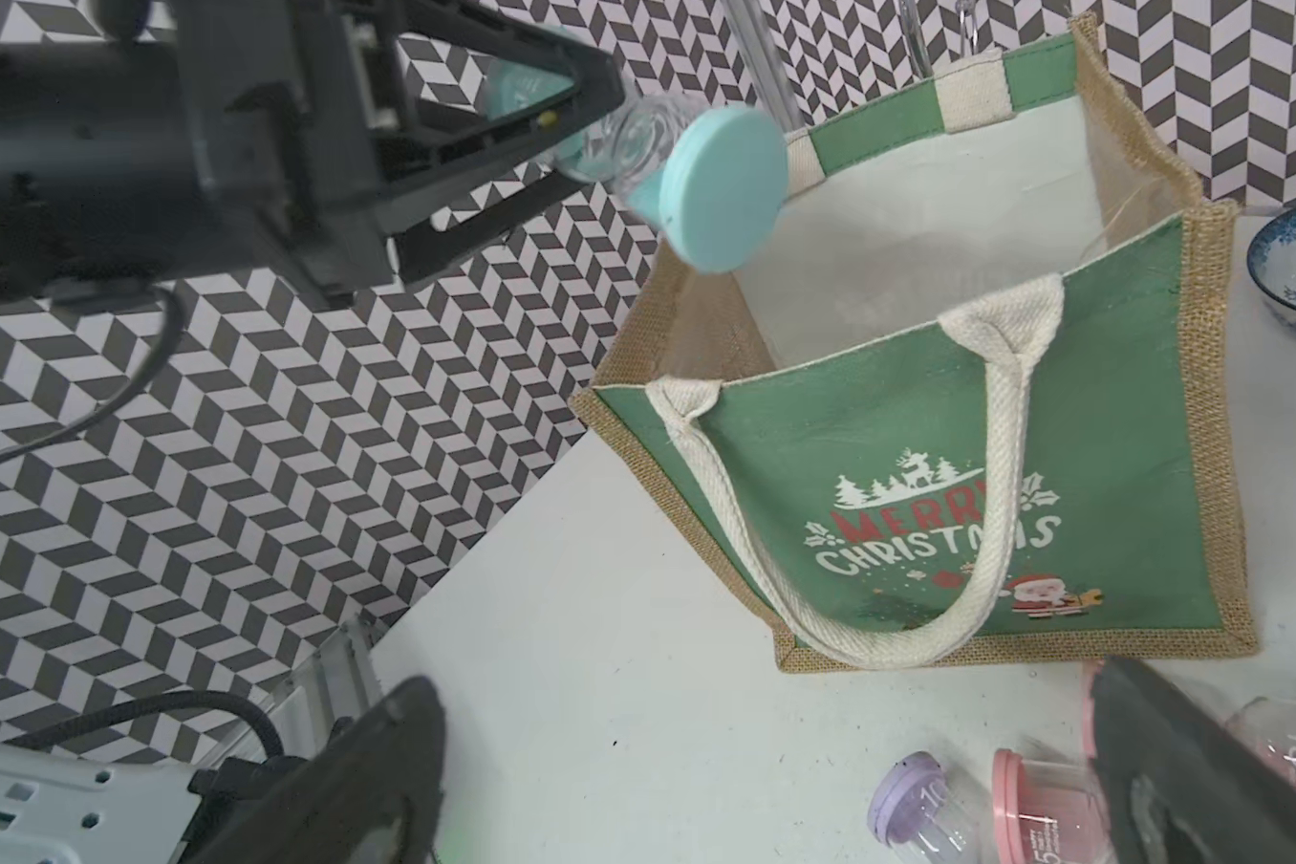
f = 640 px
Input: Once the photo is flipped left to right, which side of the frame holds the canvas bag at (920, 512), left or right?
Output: Left
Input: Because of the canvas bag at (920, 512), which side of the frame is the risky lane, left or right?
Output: Right
